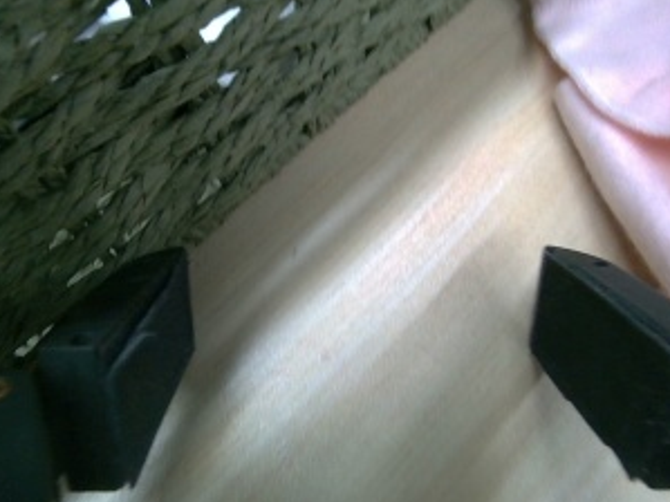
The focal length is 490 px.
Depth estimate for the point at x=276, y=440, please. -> 0.099 m
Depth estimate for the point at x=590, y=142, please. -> 0.126 m
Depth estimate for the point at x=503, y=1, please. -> 0.141 m
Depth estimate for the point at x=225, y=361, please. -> 0.103 m
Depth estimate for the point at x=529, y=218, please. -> 0.118 m
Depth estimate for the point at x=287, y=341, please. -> 0.105 m
